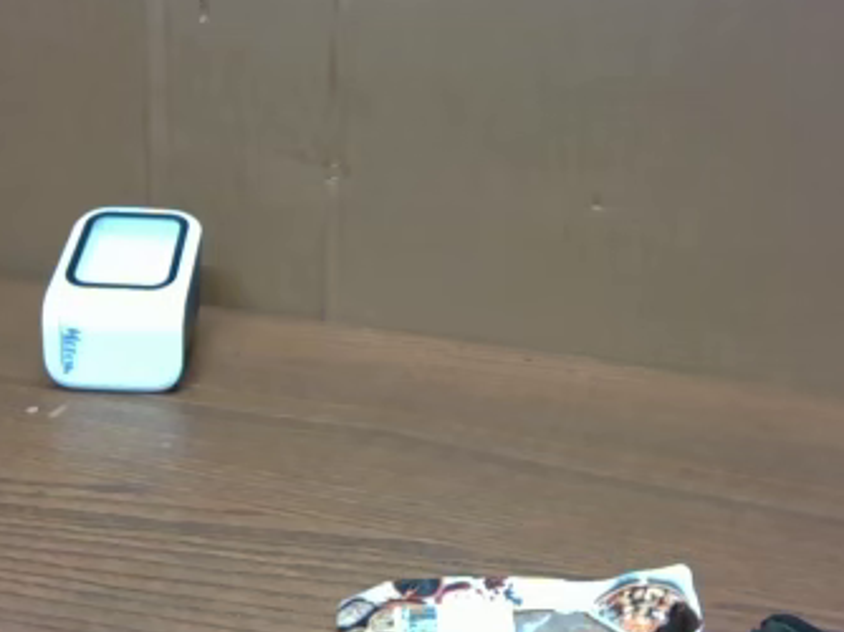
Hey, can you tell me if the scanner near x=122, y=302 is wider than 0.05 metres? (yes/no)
Yes
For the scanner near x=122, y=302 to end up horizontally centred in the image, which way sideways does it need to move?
right
